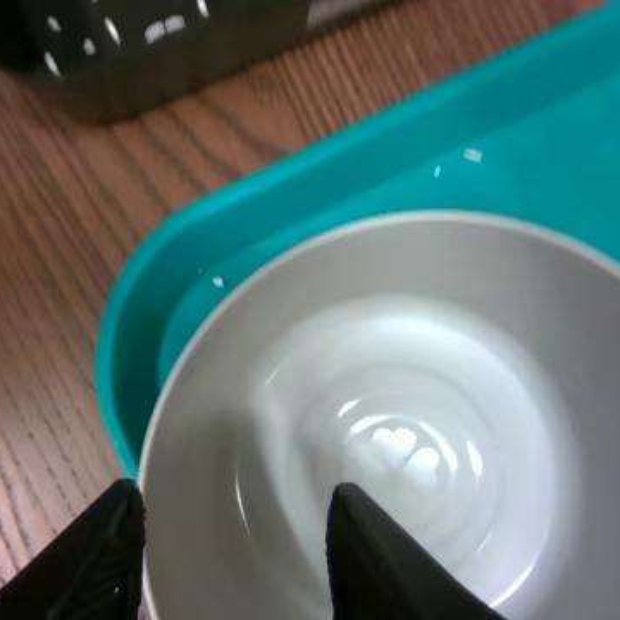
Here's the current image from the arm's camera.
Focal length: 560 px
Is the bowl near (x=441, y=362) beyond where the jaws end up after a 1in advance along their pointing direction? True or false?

True.

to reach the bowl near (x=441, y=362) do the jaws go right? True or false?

True.

